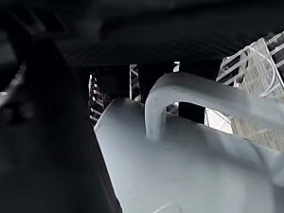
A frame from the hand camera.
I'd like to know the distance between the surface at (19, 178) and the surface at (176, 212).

roughly 64mm

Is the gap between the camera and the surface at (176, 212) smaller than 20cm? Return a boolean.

True

